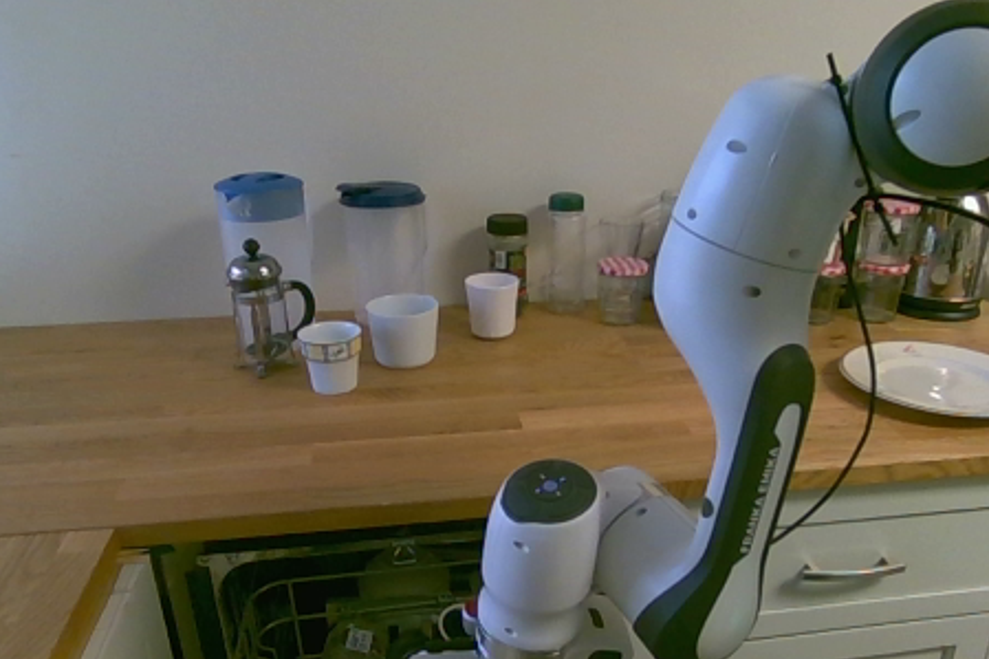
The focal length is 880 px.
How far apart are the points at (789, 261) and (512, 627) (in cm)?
33.8
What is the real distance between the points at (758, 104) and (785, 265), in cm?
9.9
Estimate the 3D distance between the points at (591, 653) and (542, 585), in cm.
10.2
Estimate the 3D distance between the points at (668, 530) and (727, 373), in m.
0.149
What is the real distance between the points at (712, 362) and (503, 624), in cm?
26.2
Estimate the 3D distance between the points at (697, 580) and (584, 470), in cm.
11.5
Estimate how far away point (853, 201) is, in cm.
55.6
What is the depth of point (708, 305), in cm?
58.2
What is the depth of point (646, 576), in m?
0.650
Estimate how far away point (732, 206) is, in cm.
55.1
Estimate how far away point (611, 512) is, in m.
0.674
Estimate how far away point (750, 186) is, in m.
0.544
